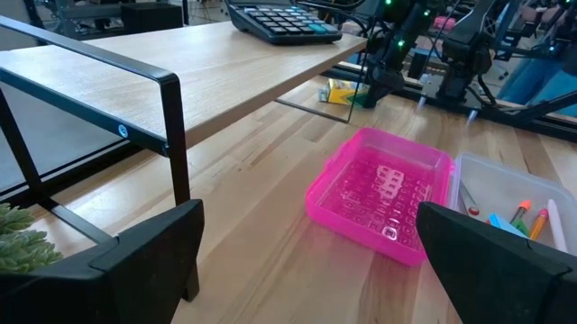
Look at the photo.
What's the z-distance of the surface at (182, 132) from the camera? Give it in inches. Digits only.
5.9
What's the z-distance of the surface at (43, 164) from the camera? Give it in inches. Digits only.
12.5
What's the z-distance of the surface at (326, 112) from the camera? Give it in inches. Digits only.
20.3
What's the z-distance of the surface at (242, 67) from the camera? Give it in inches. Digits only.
10.3
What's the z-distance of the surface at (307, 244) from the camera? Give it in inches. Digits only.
10.6
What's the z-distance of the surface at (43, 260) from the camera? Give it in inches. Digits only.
7.4
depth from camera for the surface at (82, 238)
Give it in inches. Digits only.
9.9
